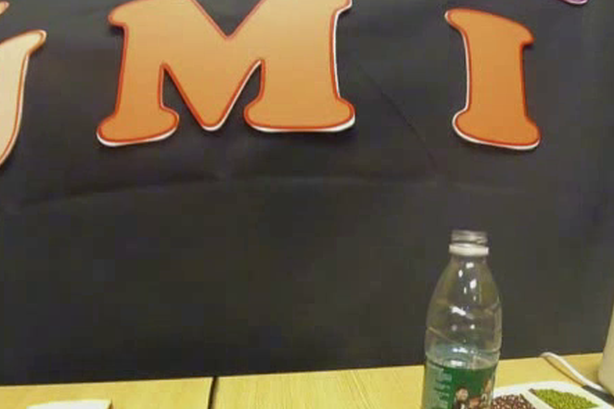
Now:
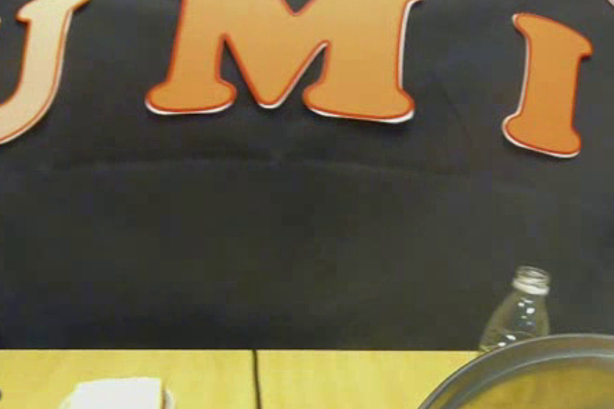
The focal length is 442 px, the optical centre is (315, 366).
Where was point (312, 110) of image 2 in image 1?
[254, 127]
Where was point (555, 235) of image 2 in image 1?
[526, 230]
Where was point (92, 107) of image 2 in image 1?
[50, 144]
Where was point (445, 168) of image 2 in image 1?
[398, 172]
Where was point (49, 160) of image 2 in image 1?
[15, 198]
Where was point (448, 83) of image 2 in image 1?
[388, 87]
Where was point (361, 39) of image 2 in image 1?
[293, 54]
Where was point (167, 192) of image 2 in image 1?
[122, 220]
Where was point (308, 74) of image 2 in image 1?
[245, 93]
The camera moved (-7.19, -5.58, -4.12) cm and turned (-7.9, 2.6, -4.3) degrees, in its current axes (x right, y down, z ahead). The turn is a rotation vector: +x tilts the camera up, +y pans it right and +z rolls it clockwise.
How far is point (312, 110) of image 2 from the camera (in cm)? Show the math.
Same point in image 1: (254, 127)
Lens distortion: too large to triangulate
Depth ≈ 50.7 cm
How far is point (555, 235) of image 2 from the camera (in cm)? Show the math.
Same point in image 1: (526, 230)
Lens distortion: too large to triangulate
Depth ≈ 65.1 cm
